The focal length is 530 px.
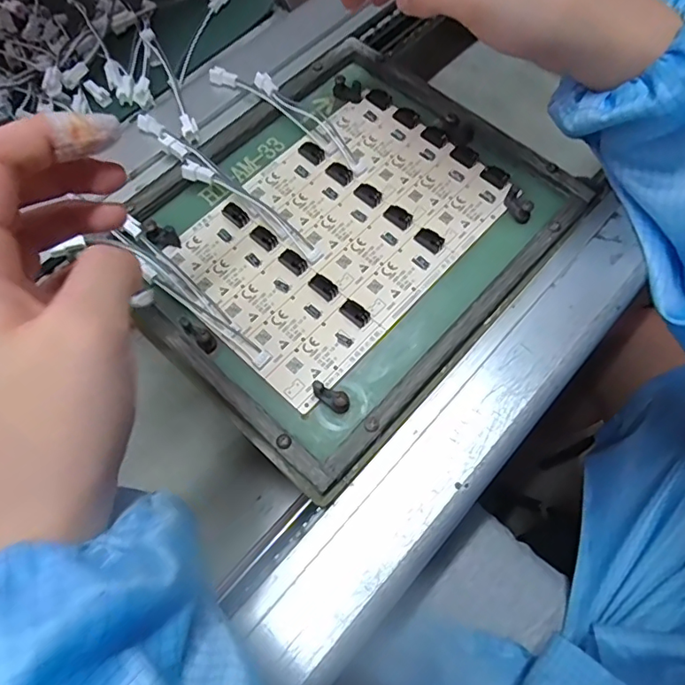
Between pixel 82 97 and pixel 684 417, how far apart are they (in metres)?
0.57

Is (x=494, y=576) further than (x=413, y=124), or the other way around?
(x=494, y=576)

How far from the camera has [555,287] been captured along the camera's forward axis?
0.29m

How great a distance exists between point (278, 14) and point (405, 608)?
1.505ft

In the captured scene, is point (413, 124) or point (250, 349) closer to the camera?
point (250, 349)

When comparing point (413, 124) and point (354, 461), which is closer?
point (354, 461)

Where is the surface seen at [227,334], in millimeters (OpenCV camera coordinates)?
(-62, -4, 285)

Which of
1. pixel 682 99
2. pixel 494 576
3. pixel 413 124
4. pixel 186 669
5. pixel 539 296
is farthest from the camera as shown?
pixel 494 576

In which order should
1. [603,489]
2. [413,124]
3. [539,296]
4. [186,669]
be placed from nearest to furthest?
[186,669] < [539,296] < [413,124] < [603,489]

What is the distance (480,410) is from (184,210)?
209 mm

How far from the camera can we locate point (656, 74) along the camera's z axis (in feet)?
0.78

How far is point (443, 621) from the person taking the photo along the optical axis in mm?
394

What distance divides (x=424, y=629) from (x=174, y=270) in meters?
0.32

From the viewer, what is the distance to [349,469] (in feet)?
0.83

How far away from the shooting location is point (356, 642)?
0.22 metres

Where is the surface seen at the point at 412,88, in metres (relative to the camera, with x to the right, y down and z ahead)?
(0.047, -0.171, 0.354)

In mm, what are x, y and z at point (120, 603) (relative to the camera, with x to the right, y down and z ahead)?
(-58, 68, 137)

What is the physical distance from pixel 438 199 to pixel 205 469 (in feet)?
0.79

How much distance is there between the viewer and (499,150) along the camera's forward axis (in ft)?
1.10

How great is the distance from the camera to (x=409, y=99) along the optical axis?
0.36m

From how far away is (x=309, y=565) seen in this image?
232 mm

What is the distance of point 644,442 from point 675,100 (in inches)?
15.22

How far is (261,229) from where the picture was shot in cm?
31.1
